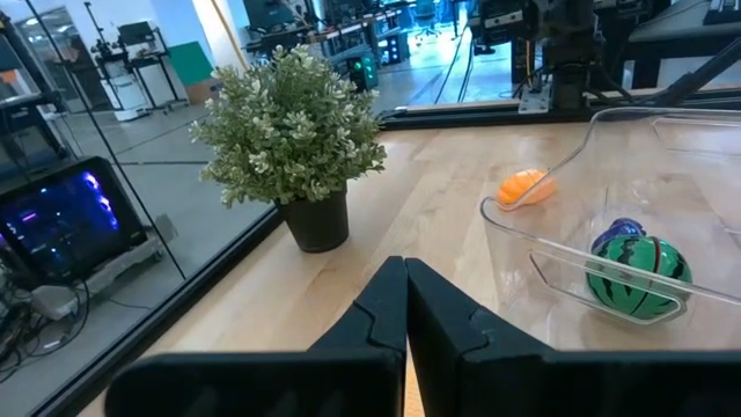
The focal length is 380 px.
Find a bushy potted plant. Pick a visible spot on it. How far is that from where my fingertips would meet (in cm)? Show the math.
Where the fingertips would meet: pixel (408, 277), depth: about 11.0 cm
Bushy potted plant: pixel (290, 129), depth: about 34.3 cm
Ahead = object depth - fingertip depth = 34.3 - 11.0 = 23.3 cm
Right of the fingertips: about -8.6 cm
Down from the fingertips: about -9.5 cm
Distance = sqrt(ahead^2 + right^2 + down^2) = sqrt(23.3^2 + (-8.6)^2 + (-9.5)^2) = 26.6 cm
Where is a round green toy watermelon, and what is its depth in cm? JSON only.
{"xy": [644, 253], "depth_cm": 25.5}
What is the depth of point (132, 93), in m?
4.808
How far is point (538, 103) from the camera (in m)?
0.703
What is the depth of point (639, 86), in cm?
96.1
